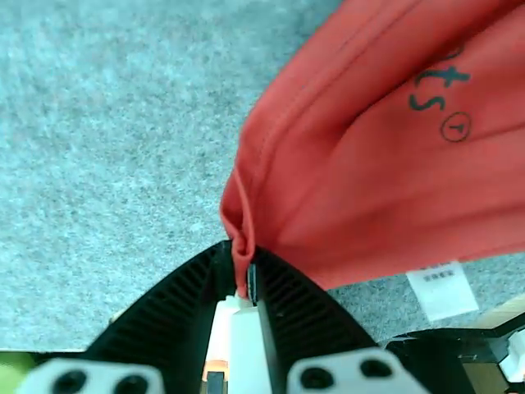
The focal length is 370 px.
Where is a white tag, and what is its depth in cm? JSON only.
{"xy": [441, 289], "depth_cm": 23.1}
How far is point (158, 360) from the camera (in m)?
0.080
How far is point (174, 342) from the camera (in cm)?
8.5
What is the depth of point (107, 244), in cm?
19.6
